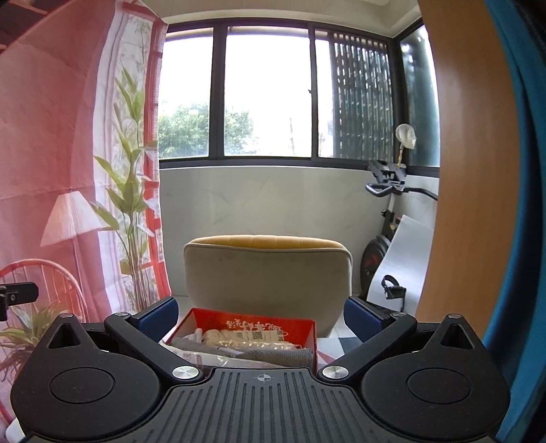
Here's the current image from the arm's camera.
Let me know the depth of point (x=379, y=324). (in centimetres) Estimated at 8.9 cm.
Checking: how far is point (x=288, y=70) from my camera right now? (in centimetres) It's 171.1 cm away.
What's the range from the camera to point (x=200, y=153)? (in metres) Depth: 1.876 m.
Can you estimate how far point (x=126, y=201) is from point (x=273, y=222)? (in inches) Roughly 47.6 in in a straight line.
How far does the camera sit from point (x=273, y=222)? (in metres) Approximately 1.875 m.
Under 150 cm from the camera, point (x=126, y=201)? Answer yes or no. Yes.
